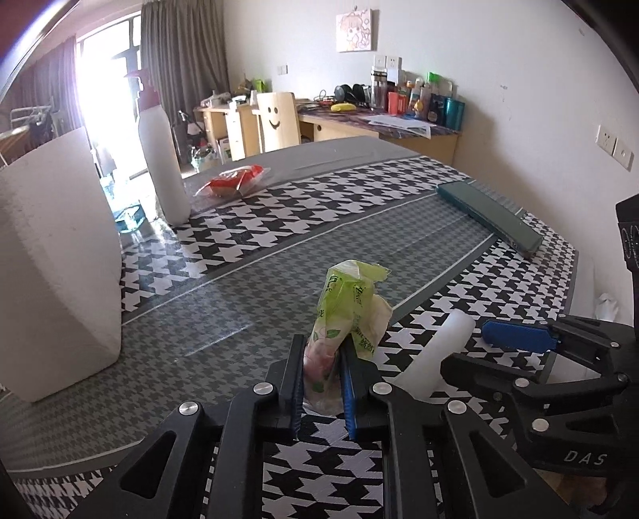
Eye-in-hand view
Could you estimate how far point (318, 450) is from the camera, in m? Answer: 0.108 meters.
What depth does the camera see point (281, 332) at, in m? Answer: 0.162 meters.
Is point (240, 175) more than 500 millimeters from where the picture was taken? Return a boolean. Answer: False
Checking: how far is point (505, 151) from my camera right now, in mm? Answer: 713 millimeters.
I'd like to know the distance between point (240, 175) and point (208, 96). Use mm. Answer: 3548 millimeters.
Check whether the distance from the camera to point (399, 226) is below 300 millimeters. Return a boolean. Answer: True
